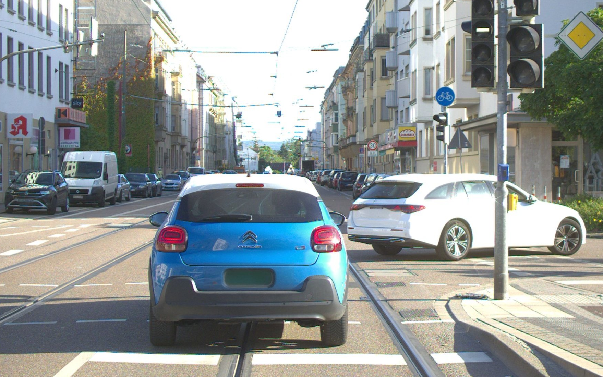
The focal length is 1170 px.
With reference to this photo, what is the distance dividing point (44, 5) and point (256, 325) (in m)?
49.7

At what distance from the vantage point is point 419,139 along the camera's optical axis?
70747 mm

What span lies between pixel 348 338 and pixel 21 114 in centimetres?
4322

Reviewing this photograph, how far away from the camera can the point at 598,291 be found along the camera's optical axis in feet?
49.5

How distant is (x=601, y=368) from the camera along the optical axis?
25.9ft

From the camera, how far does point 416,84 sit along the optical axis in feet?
237

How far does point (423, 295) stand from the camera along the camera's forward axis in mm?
14475

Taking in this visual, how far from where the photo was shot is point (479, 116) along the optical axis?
167 feet

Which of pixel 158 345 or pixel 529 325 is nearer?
pixel 158 345

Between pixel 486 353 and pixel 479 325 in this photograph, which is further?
pixel 479 325

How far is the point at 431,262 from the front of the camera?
1990cm

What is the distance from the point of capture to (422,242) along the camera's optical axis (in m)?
19.4

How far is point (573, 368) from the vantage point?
317 inches

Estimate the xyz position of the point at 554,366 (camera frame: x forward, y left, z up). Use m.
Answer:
(8.30, -1.79, -1.25)

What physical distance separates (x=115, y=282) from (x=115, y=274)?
1166 mm

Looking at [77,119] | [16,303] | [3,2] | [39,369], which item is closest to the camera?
[39,369]

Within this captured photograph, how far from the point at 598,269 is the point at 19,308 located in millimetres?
9646

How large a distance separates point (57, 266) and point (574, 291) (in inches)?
326

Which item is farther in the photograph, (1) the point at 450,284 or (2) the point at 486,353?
(1) the point at 450,284

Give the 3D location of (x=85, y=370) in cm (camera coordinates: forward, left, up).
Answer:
(886, 162, -136)

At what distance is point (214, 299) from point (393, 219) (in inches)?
417

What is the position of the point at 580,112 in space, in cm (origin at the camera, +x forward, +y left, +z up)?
(3117, -741, 201)

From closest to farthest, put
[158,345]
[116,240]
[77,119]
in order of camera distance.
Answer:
[158,345], [116,240], [77,119]
